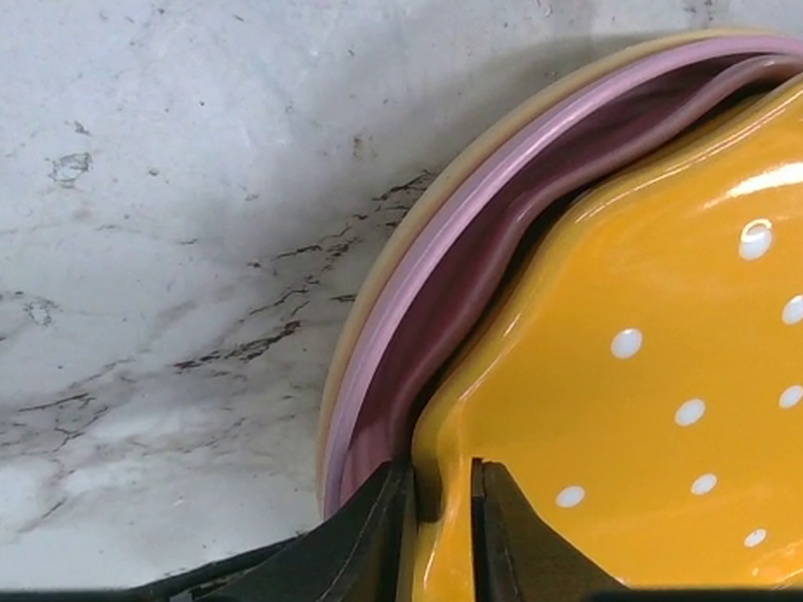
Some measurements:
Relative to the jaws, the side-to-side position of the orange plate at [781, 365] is 9 centimeters right.
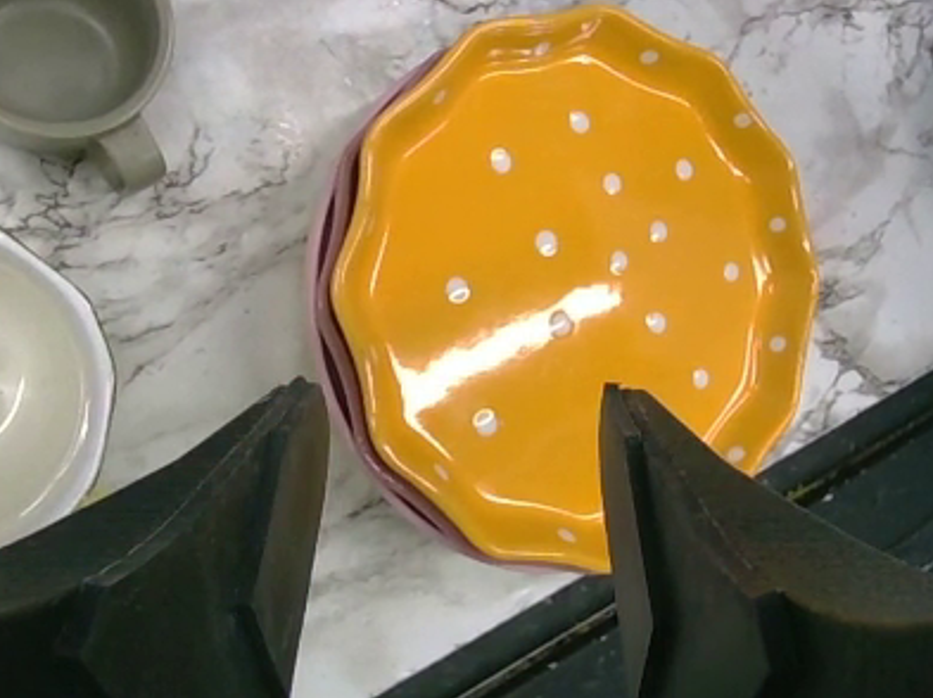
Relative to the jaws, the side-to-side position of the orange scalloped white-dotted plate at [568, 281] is 3 centimeters right.
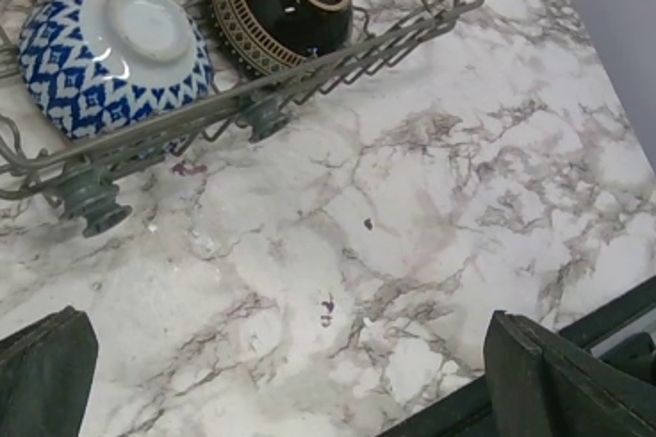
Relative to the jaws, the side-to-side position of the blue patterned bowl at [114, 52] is 11 centimeters left.
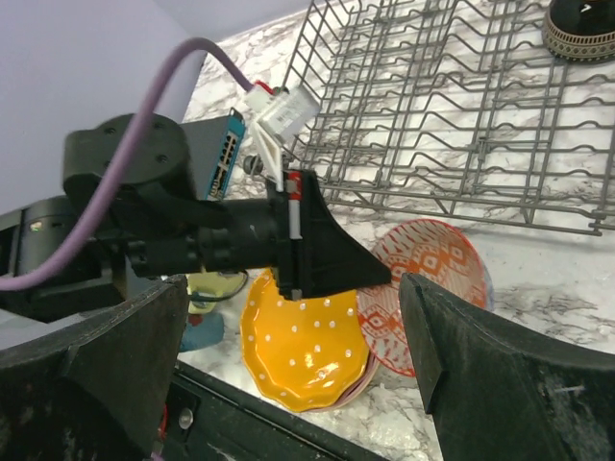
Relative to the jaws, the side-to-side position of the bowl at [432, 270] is 11 centimeters right.
